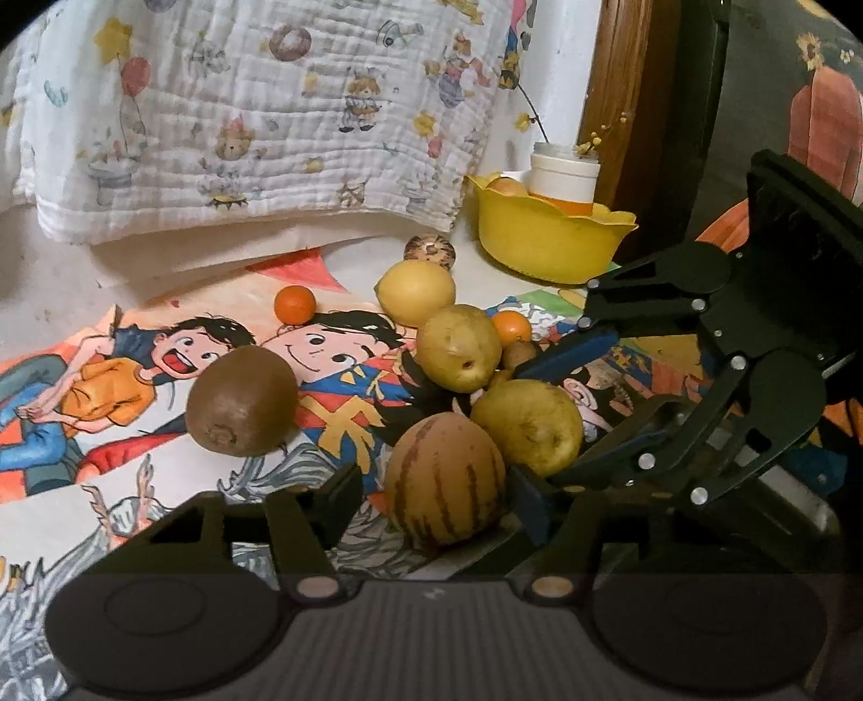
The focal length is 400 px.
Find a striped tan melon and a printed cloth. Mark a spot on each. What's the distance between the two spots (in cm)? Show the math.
Striped tan melon: pixel (445, 478), depth ≈ 14.3 cm
Printed cloth: pixel (148, 115), depth ≈ 15.4 cm
Offset in the image plane ≈ 26.2 cm
Depth offset = 15.4 - 14.3 = 1.1 cm
Straight-line distance = √(offset in the image plane² + depth offset²) = √(26.2² + 1.1²) = 26.2 cm
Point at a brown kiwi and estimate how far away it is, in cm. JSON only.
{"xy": [241, 405], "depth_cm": 16.5}
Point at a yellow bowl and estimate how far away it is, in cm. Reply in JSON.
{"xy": [526, 234], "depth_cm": 40.7}
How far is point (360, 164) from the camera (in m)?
0.32
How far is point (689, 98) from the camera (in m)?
0.49
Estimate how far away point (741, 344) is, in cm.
14.4
